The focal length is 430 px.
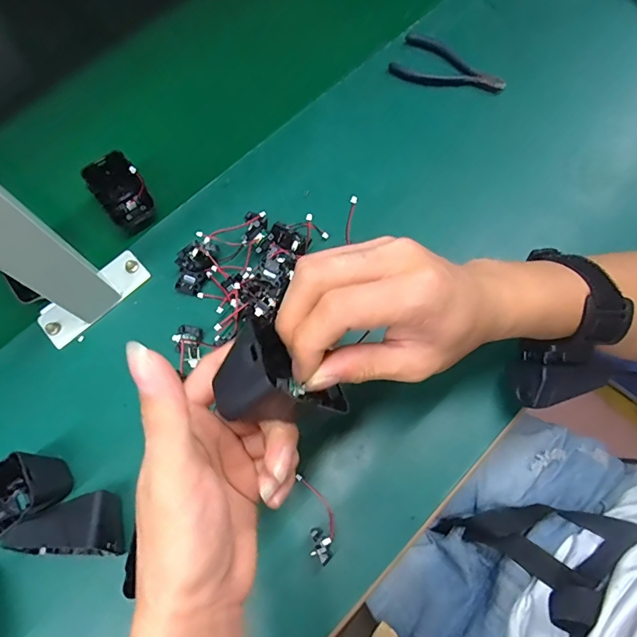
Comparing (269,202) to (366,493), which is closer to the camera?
(366,493)

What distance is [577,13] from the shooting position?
0.539 m

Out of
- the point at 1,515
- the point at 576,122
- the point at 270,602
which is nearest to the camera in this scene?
the point at 270,602

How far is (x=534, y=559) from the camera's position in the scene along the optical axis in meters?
0.391

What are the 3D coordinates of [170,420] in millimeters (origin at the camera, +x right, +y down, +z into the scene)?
(-63, 44, 185)

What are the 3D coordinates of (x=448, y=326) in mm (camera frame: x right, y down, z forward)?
(62, 4, 207)

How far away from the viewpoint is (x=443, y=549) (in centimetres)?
44.9

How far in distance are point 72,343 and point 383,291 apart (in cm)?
32.3

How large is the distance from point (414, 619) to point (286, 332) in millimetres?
381

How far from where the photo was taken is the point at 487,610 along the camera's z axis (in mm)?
383

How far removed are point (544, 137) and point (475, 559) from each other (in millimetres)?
436

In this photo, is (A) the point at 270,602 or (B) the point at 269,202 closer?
(A) the point at 270,602

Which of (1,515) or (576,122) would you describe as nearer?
(1,515)

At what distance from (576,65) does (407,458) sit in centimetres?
48.7

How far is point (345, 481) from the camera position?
33.6 centimetres

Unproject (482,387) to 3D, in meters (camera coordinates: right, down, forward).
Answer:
(0.128, 0.054, 0.338)

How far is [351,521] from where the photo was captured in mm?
327

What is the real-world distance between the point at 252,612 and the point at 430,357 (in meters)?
0.226

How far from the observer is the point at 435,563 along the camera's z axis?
17.62 inches

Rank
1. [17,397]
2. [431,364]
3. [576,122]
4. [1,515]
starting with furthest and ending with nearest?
[576,122] → [17,397] → [1,515] → [431,364]

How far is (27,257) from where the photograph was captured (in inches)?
11.72

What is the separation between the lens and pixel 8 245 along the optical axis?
0.282m

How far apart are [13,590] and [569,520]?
18.72 inches
